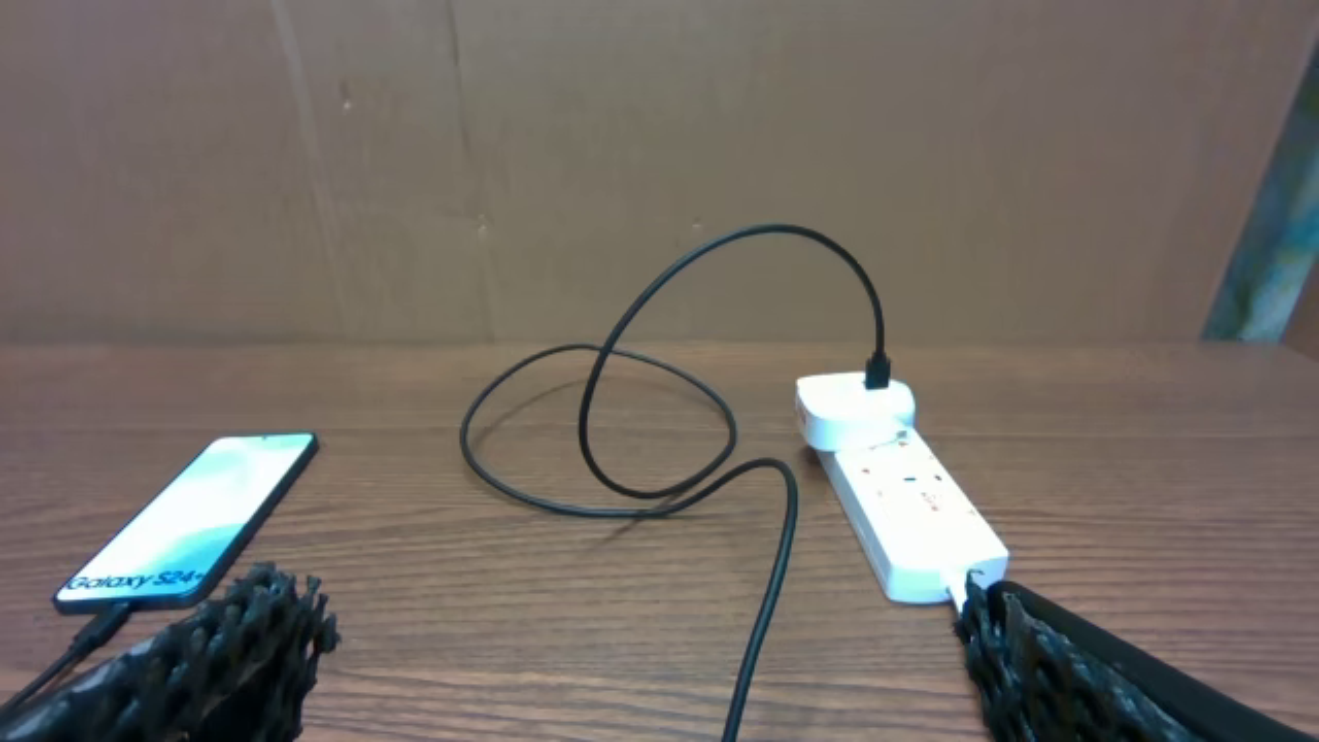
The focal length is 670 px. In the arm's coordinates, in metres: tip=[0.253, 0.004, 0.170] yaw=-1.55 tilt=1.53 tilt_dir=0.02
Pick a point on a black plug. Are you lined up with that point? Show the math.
Black plug: pixel (876, 380)
Where the gripper would land if lowered straight down: below the image
Gap right in the image ≈ 0.132 m
Gap up in the image ≈ 0.296 m
Image right, in the arm's axes = (cos(yaw), sin(yaw)) = (cos(-1.55), sin(-1.55)) = (0.021, -1.000)
Image up, in the arm's axes = (-sin(yaw), cos(yaw)) = (1.000, 0.021)
Move = gap right × image right + gap up × image up = 0.132 × (0.021, -1.000) + 0.296 × (1.000, 0.021) = (0.299, -0.126) m
Target = tip + move = (0.253, 0.004) + (0.299, -0.126) = (0.552, -0.122) m
Length of the move = √(0.299² + (-0.126)²) = 0.324 m
Lined up (within 0.02 m)? 0.324 ≥ 0.02, so no
